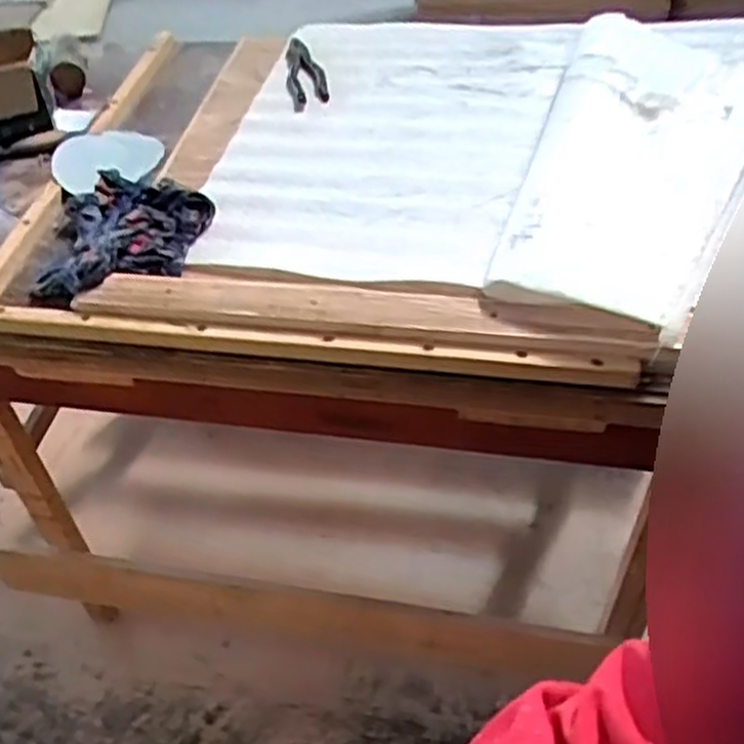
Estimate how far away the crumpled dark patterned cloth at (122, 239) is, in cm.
94.7
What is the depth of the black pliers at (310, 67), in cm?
122.3
